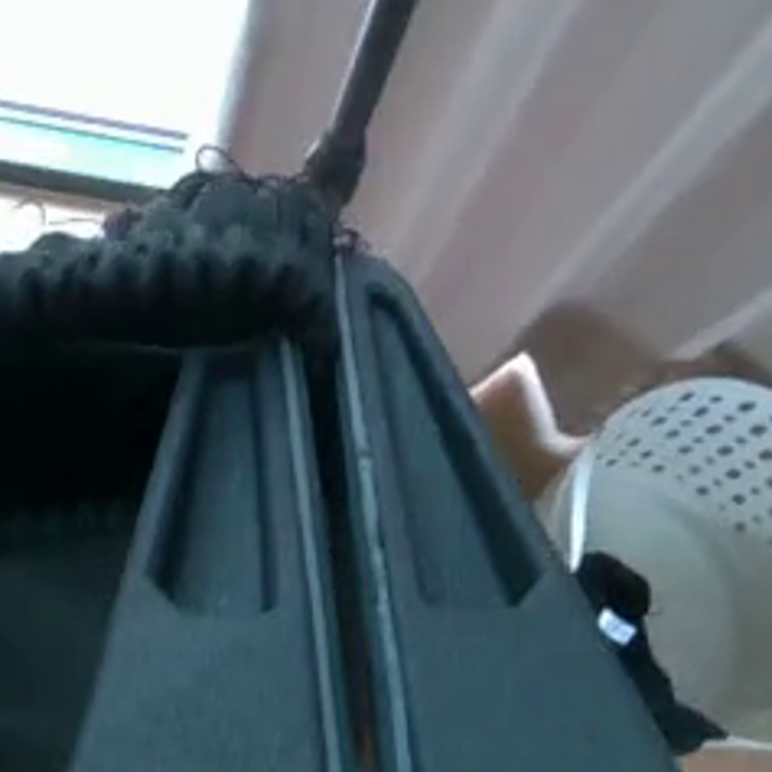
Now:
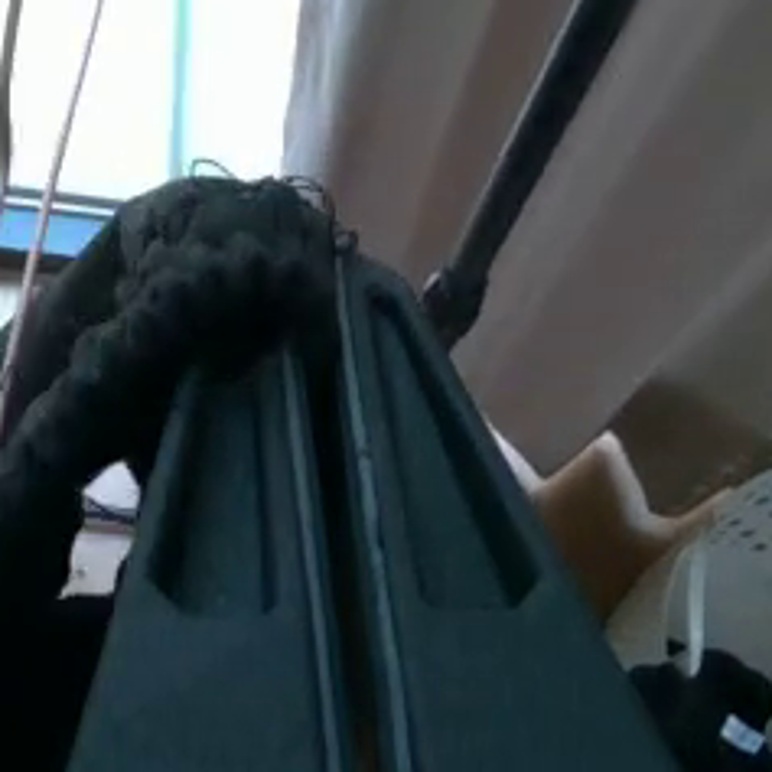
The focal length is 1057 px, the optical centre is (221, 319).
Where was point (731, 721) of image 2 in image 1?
[606, 614]
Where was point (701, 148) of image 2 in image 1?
[598, 54]
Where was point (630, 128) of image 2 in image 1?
[532, 32]
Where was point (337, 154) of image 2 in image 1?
[254, 47]
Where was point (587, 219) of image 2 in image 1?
[494, 125]
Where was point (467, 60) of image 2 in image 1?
out of view
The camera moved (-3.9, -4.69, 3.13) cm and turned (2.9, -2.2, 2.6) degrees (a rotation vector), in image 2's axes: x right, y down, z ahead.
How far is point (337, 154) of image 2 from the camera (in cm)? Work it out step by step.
Same point in image 1: (254, 47)
Lens distortion: small
Corrected for the turn = (254, 47) rotated by (-2.9, 2.2, -2.6) degrees = (283, 101)
Shift in x = 283 − 337 = -54 px
Pixels from centre = 283 − 221 = 62 px
Depth = (focal length × move right − pixels from centre × move ahead) ÷ shift = (1057 × (-3.9) − 62 × 3.13) ÷ (-54) = (-4122.3 − 194.06) ÷ (-54) = -4316.36 ÷ (-54) = 79.9 cm
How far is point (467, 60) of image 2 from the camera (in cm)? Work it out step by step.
Same point in image 1: out of view, so can't triangulate
Depth ≈ 66.9 cm
